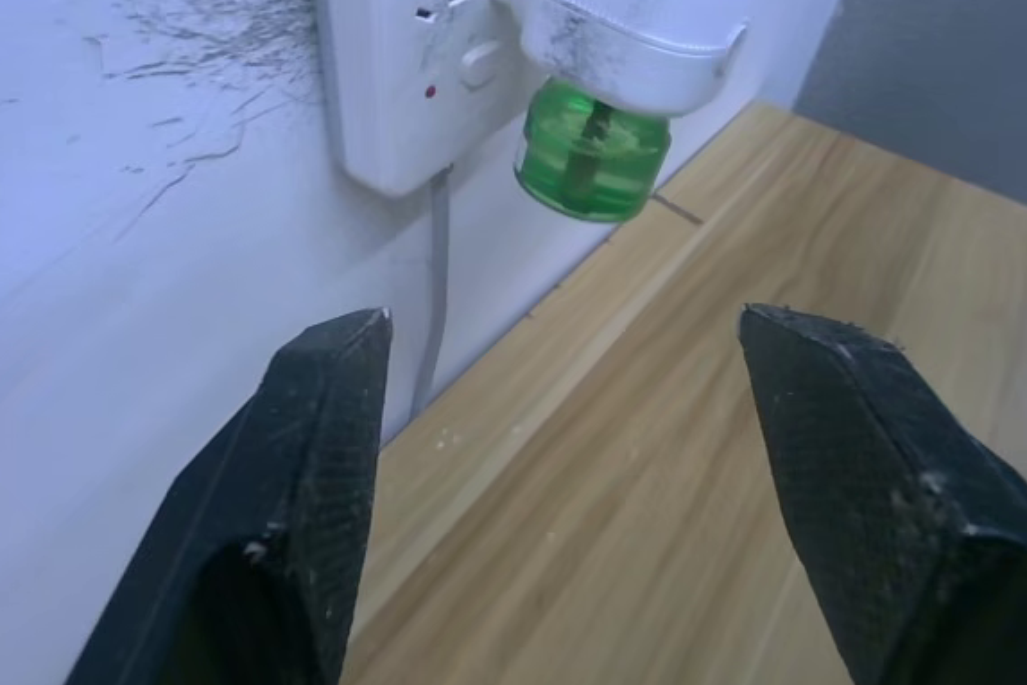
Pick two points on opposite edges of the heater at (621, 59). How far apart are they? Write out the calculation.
Real span: about 5.3 cm
Endpoints: (514, 14), (712, 97)
Span in pixels = sqrt((712 - 514)^2 + (97 - 14)^2) = 215 px
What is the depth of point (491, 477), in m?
0.345
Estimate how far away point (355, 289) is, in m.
0.247
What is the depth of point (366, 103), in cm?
17.9
